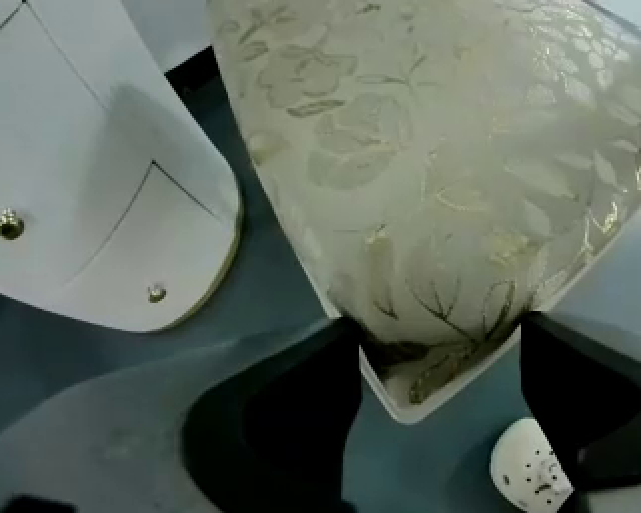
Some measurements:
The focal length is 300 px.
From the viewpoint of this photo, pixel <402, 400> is 3.5 in away.
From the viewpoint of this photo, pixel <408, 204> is 3.5 in away.
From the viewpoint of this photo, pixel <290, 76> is 4.4 in away.
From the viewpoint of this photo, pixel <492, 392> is 14.4 in away.
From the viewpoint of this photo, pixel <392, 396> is 3.5 in away.
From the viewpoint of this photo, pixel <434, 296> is 3.2 in away.
